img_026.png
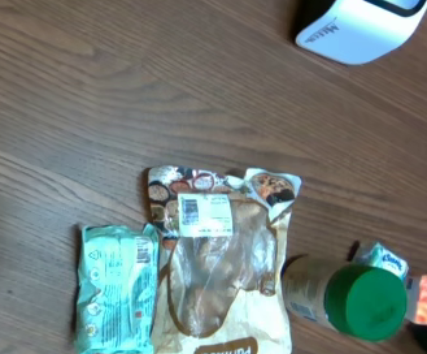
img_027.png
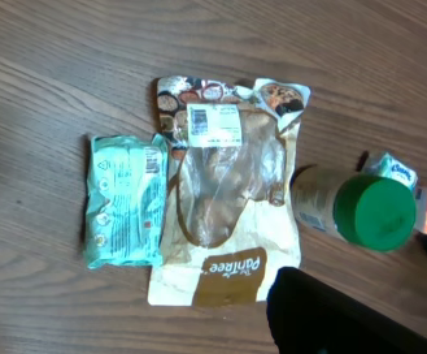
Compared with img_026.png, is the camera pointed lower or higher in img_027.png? Lower.
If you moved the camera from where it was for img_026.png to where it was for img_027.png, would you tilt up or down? Down.
